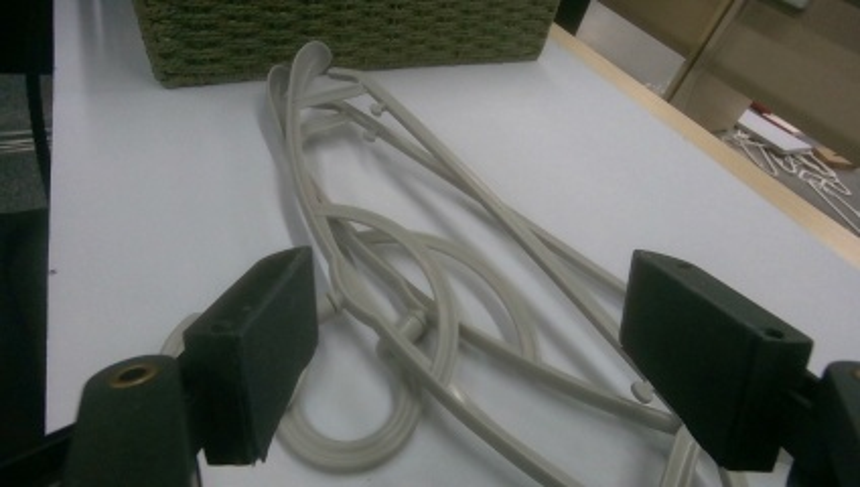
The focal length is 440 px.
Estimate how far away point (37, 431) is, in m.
0.173
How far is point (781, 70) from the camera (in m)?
1.271
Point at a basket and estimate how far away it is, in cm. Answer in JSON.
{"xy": [216, 41], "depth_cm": 32.2}
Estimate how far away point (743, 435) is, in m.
0.070
